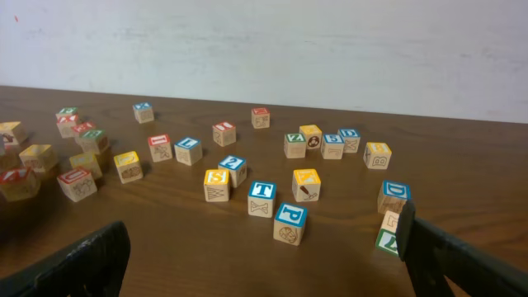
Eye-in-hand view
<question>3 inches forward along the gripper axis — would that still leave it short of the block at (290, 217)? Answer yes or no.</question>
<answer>yes</answer>
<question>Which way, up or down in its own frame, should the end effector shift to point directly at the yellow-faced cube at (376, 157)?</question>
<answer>down</answer>
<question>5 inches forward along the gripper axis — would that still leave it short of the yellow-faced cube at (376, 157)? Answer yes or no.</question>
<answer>yes</answer>
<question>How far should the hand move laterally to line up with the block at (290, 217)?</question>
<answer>right: 3.0 centimetres</answer>
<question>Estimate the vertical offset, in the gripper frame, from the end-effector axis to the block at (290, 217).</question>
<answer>down: 11.2 centimetres</answer>
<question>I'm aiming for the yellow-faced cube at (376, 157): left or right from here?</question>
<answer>right</answer>
